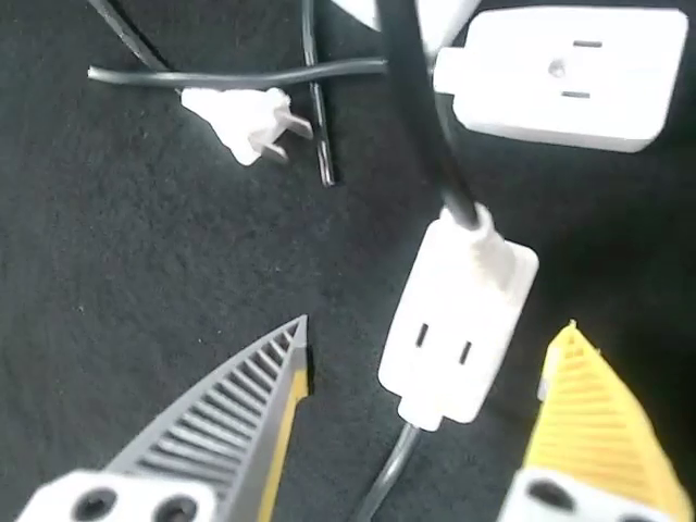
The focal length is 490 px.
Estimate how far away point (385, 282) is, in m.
0.126
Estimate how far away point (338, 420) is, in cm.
13.2
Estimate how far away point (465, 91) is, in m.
0.110
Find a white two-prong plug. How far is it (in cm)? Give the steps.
Position in the image: (472, 277)
Edge pixels: (402, 298), (509, 339)
Span in pixels = sqrt((509 - 402)^2 + (339 - 298)^2) = 115 px
Physical span ≈ 2.5 cm
Distance = focal length * physical span / span in pixels = 490 * 2.5 / 115 = 10.7 cm
